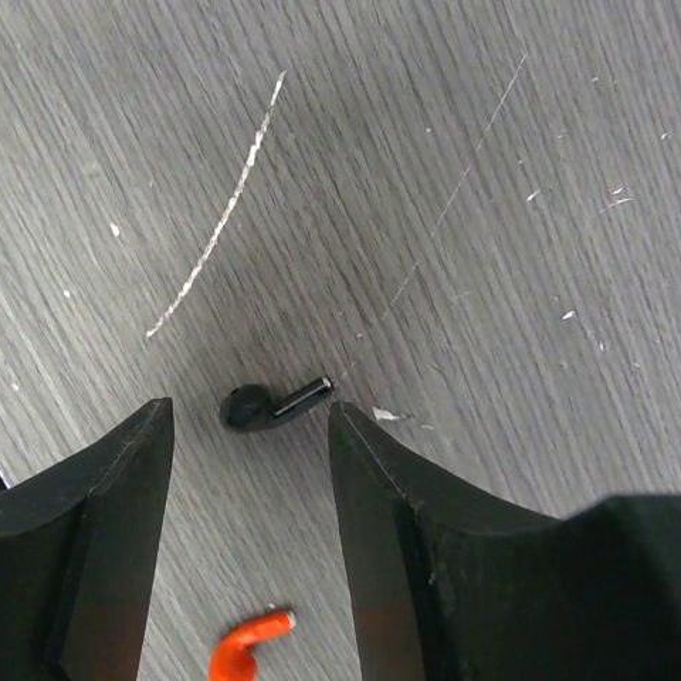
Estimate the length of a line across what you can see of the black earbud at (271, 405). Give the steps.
Physical size ≈ 2.9 cm
Edge pixels: (219, 411), (323, 401)
Apparent size = √((323 - 219)² + (411 - 401)²) = 104 px
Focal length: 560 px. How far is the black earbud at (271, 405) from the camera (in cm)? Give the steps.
Depth = focal length · physical size / apparent size = 560 · 2.9 / 104 = 15.6 cm
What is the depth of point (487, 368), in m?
0.158
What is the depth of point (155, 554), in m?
0.127
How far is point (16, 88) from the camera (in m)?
0.147
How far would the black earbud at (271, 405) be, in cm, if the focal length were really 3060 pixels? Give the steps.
Depth = focal length · physical size / apparent size = 3060 · 2.9 / 104 = 85.3 cm
